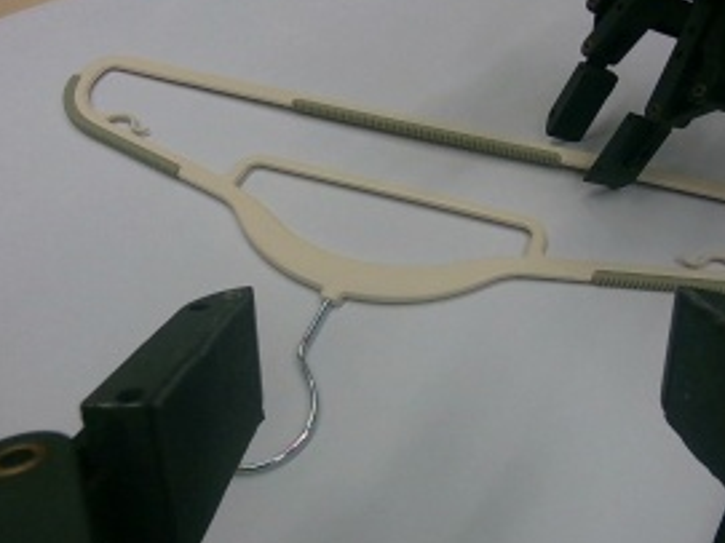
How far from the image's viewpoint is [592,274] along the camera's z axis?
24.4 centimetres

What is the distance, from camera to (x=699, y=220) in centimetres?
26.7

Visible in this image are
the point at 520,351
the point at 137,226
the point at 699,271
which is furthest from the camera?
the point at 137,226

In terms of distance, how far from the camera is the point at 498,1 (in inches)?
16.75

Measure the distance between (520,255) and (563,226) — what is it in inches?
1.20

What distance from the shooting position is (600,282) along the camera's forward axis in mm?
242

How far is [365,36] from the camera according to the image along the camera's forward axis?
15.29 inches

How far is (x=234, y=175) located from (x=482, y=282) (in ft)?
0.443

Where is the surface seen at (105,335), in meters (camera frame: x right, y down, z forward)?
(-0.098, 0.025, 0.234)

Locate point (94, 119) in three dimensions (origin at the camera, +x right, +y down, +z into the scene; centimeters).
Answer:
(-14.1, -8.1, 32.4)

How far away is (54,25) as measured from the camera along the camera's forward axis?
0.399 meters

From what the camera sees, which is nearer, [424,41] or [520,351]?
[520,351]

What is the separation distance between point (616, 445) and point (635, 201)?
0.134m

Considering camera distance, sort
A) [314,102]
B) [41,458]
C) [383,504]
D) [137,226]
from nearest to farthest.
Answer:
[41,458] < [383,504] < [137,226] < [314,102]

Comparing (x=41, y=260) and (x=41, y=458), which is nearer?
(x=41, y=458)

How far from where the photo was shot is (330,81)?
13.86 inches

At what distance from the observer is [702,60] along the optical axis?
227 millimetres

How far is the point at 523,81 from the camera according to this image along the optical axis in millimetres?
352

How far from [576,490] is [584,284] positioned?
9.2 centimetres

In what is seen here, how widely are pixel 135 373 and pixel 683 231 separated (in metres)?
0.263

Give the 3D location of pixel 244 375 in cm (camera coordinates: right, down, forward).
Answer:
(-1.8, 1.6, 9.2)

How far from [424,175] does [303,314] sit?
10.2cm

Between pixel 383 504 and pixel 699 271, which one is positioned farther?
pixel 699 271
